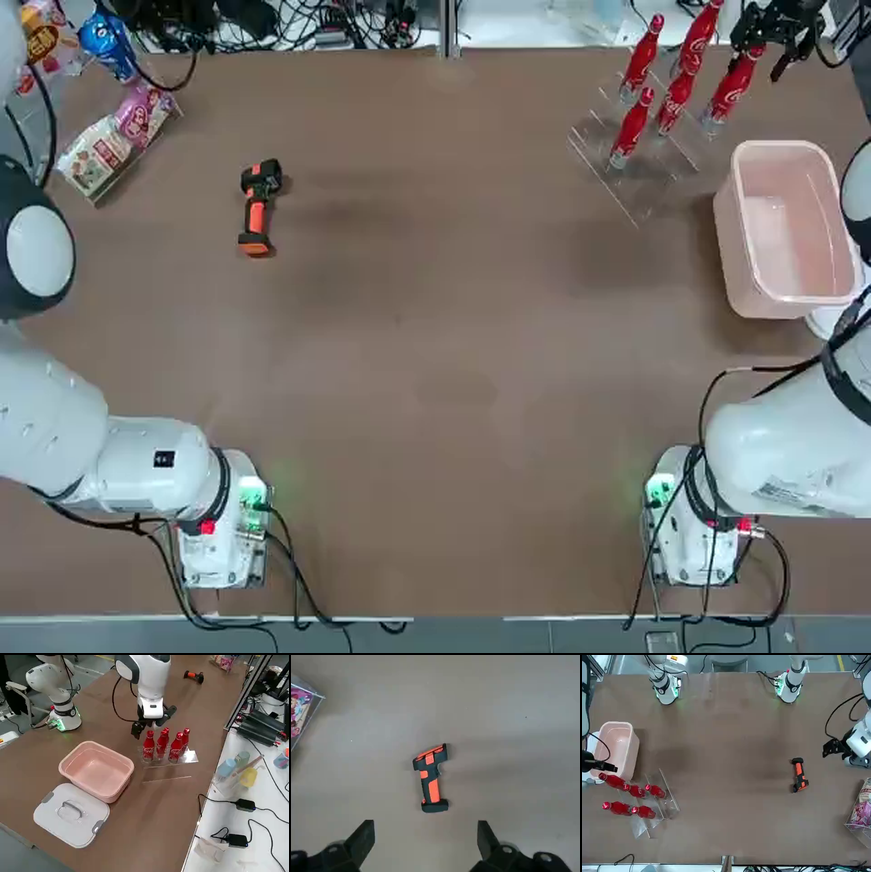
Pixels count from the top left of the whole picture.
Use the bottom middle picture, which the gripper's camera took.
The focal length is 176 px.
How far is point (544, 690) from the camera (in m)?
0.49
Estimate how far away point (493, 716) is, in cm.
49.9
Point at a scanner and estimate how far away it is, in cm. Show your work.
Pixel: (430, 778)
Opposite edges: (429, 750), (433, 812)
Apparent span = √((433 − 429)² + (812 − 750)²) = 62 px
Actual span ≈ 18.6 cm
Depth = focal length × actual span ÷ apparent span = 176 × 18.6 ÷ 62 = 52.8 cm
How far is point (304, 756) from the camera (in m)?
0.52
